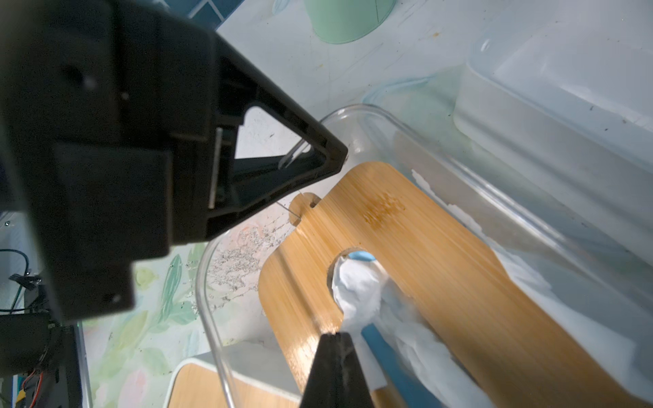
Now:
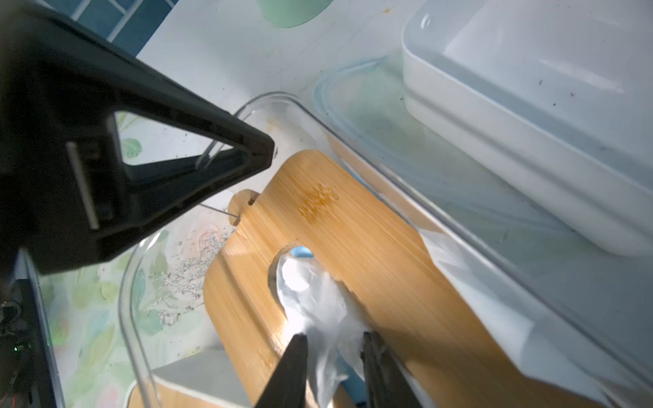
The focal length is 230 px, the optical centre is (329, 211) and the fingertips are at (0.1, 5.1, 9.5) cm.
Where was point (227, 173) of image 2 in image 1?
[307, 174]
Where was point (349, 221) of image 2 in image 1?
[415, 231]
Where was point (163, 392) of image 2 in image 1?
[208, 376]
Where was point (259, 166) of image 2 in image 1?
[331, 170]
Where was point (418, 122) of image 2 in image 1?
[466, 138]
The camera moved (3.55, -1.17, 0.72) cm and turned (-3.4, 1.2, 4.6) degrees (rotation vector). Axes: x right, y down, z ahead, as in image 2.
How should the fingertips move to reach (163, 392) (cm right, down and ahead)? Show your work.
Same point in image 1: (208, 376)
Lens distortion: small
With the camera's turn undone = (208, 376) rotated by (3.4, -1.2, -4.6) degrees = (220, 367)
Parallax in x = 220 - 163 = 57 px
Pixels from centre = 220 - 329 = -109 px
Depth = (focal length * move right - pixels from centre * move ahead) / parallax = (230 * 3.55 - (-109) * 0.72) / 57 = (816.5 - (-78.48)) / 57 = 894.98 / 57 = 15.7 cm
Right of the camera: about -11.4 cm
Down from the camera: about 11.6 cm
Offset = (right, down, depth) - fingertips = (-11.4, 11.6, 15.7) - (0.1, 5.1, 9.5) = (-11.5, 6.5, 6.2) cm
Is that point where the fingertips would close? no
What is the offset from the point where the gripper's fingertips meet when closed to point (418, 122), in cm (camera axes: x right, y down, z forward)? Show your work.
Same point in image 1: (466, 138)
Lens distortion: small
With the camera's turn undone = (466, 138) rotated by (3.4, -1.2, -4.6) degrees = (456, 113)
Parallax in x = 456 - 418 = 38 px
Pixels from centre = 456 - 329 = 127 px
Depth = (focal length * move right - pixels from centre * move ahead) / parallax = (230 * 3.55 - 127 * 0.72) / 38 = (816.5 - 91.44) / 38 = 725.06 / 38 = 19.1 cm
Right of the camera: about 7.4 cm
Down from the camera: about -6.9 cm
Offset = (right, down, depth) - fingertips = (7.4, -6.9, 19.1) - (0.1, 5.1, 9.5) = (7.3, -12.0, 9.6) cm
Is that point where the fingertips would close? no
